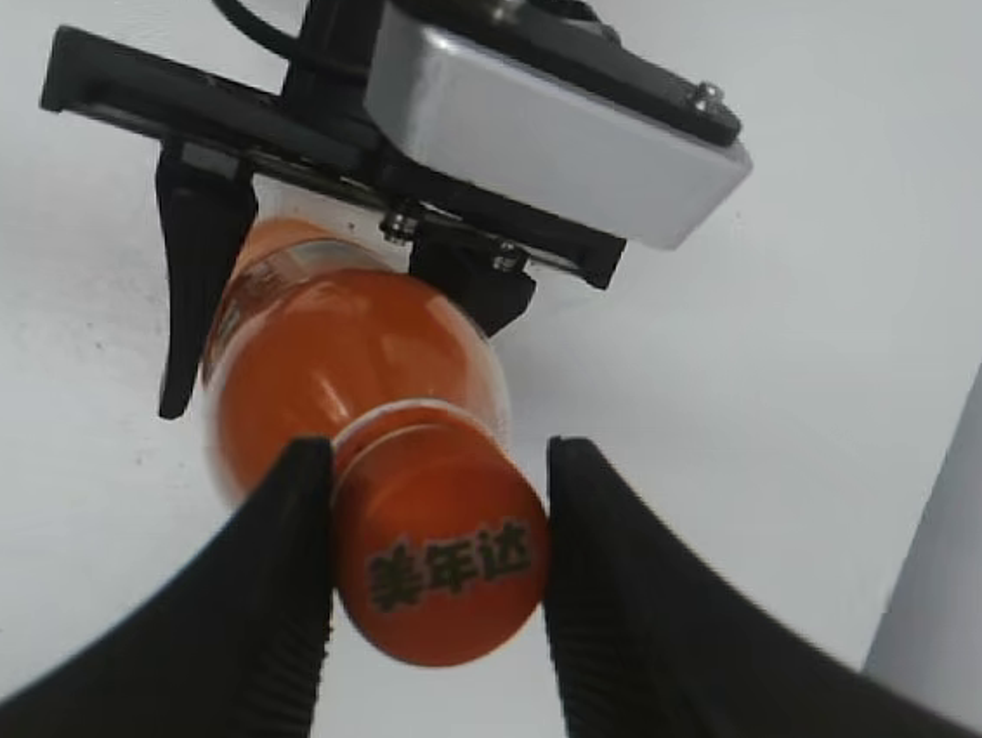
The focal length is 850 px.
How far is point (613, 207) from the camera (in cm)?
17.7
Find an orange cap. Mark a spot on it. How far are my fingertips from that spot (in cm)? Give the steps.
Where the fingertips would meet: pixel (443, 510), depth ≈ 12.1 cm
Orange cap: pixel (441, 527), depth ≈ 11.2 cm
Forward = object depth − fingertip depth = 11.2 − 12.1 = -0.9 cm
Right of the fingertips ≈ 0.0 cm
Down from the fingertips ≈ 0.0 cm
Total distance = √(forward² + right² + down²) = √((-0.9)² + 0.0² + 0.0²) = 0.9 cm
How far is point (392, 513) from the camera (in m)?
0.111
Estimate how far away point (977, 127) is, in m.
0.435
